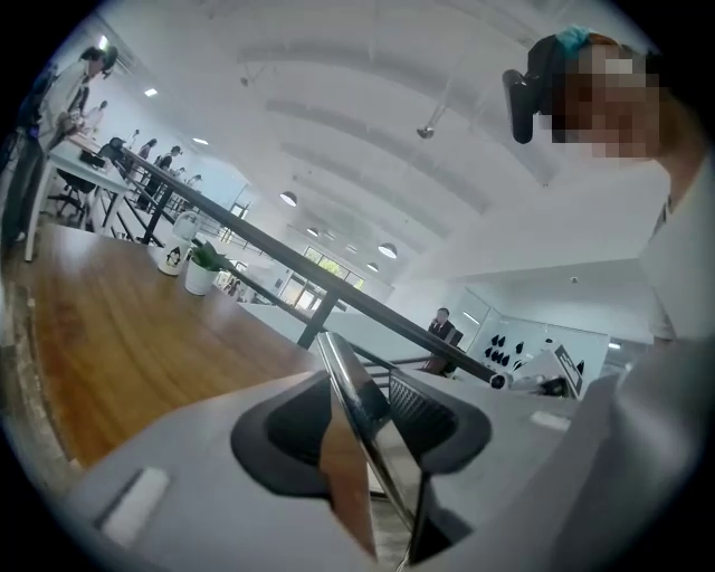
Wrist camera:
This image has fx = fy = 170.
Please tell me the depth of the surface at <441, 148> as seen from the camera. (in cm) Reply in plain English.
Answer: 210 cm from the camera.
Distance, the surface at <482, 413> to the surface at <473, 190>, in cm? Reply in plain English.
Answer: About 360 cm.
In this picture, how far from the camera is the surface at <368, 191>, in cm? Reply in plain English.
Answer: Close to 392 cm.
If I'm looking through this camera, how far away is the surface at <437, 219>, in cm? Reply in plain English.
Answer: 355 cm or so.
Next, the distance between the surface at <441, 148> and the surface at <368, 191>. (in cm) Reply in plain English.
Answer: About 214 cm apart.
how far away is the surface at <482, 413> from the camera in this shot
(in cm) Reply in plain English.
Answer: Roughly 4 cm from the viewpoint.
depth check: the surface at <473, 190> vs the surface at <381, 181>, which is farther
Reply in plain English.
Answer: The more distant is the surface at <381, 181>.
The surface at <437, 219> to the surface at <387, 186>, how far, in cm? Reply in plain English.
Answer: 139 cm or so.
